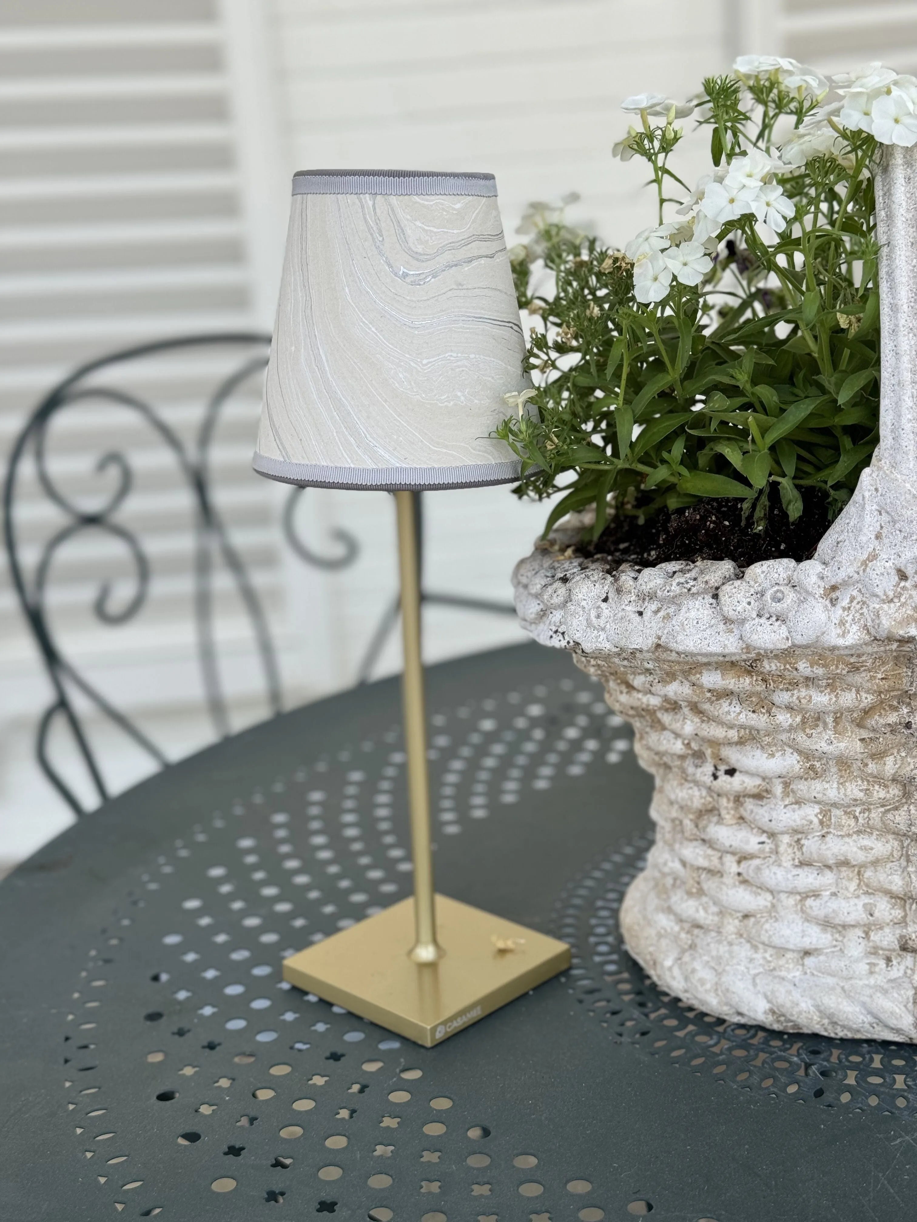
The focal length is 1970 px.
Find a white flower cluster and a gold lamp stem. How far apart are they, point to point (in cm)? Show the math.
White flower cluster: pixel (707, 224), depth ~ 66.8 cm
Gold lamp stem: pixel (417, 735), depth ~ 78.8 cm
Offset in the image plane ~ 20.7 cm
Depth offset = 78.8 - 66.8 = 12.0 cm
Total distance = sqrt(offset in the image plane**2 + depth offset**2) = sqrt(20.7**2 + 12.0**2) = 23.9 cm
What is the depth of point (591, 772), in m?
0.966
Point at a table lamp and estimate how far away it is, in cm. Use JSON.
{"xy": [400, 433], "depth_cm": 69.4}
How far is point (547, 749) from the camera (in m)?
0.995
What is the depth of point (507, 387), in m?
0.718
